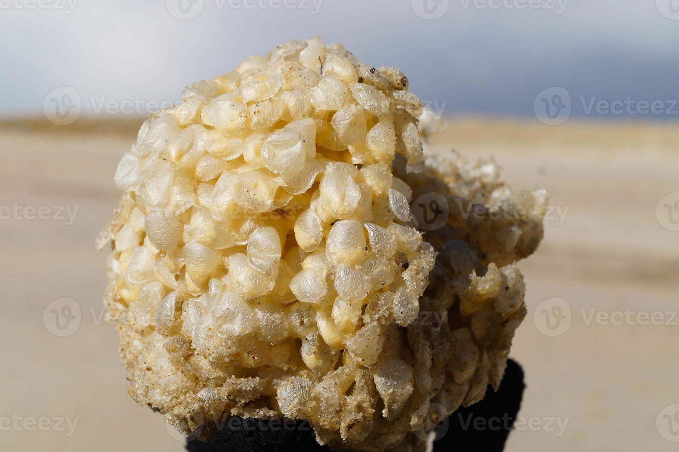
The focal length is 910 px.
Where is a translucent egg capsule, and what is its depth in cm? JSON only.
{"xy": [289, 146], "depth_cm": 18.4}
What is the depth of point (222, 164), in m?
0.191
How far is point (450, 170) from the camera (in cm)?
26.7
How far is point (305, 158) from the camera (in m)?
0.185
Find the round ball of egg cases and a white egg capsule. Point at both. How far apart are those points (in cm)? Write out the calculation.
Round ball of egg cases: pixel (282, 255), depth ≈ 19.2 cm
White egg capsule: pixel (346, 243), depth ≈ 18.3 cm
Difference across the image ≈ 1.4 cm
Depth difference = 19.2 - 18.3 = 0.9 cm
Straight-line distance = sqrt(difference across the image^2 + depth difference^2) = sqrt(1.4^2 + 0.9^2) = 1.7 cm
